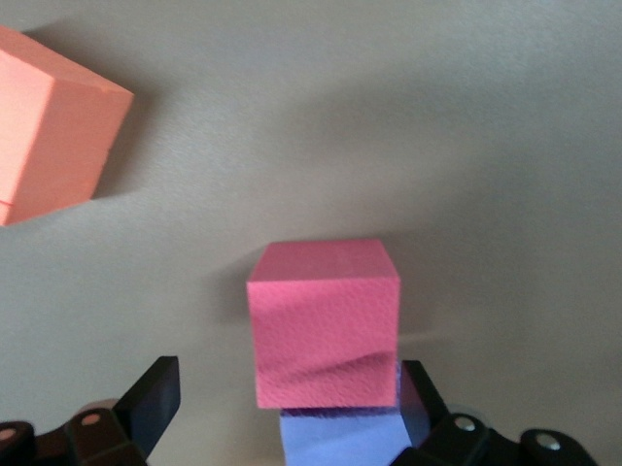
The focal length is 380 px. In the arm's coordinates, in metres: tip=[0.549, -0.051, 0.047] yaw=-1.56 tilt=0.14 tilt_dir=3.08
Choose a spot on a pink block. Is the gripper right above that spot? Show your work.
Pink block: pixel (325, 296)
Going straight down, the gripper lands at: (290, 379)
Offset right in the image ≈ 0.015 m
Offset up in the image ≈ 0.040 m
Image right, in the arm's axes = (cos(yaw), sin(yaw)) = (cos(-1.56), sin(-1.56)) = (0.011, -1.000)
Image up, in the arm's axes = (-sin(yaw), cos(yaw)) = (1.000, 0.011)
Move = offset right × image right + offset up × image up = 0.015 × (0.011, -1.000) + 0.040 × (1.000, 0.011) = (0.040, -0.015) m
Goal = tip + move = (0.549, -0.051) + (0.040, -0.015) = (0.589, -0.066) m
Distance to move = √(0.040² + (-0.015)²) = 0.043 m
Lined up (within 0.02 m)? 0.043 ≥ 0.02, so no
